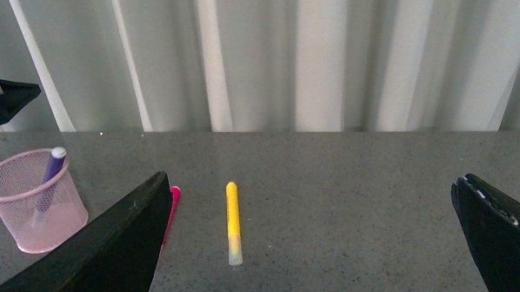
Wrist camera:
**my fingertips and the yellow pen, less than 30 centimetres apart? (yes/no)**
No

